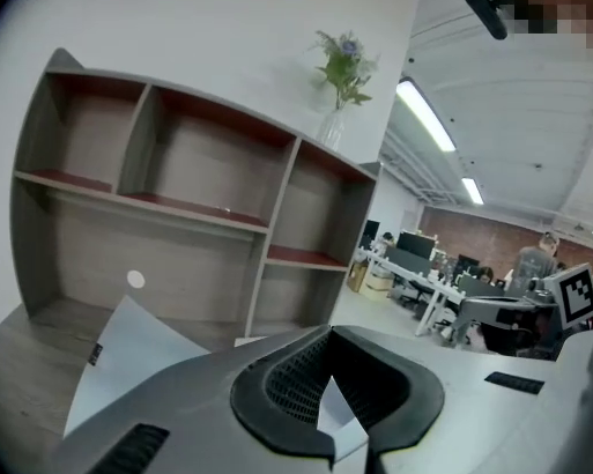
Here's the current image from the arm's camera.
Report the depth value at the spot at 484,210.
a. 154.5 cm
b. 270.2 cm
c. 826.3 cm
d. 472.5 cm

b

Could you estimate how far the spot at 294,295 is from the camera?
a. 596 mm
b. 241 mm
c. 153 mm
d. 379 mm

a

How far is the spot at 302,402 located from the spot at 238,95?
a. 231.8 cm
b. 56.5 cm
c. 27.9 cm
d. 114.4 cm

b

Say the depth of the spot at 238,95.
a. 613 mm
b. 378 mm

b

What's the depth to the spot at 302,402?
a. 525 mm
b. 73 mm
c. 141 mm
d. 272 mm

b

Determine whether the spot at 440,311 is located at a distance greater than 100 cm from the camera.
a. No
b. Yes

b

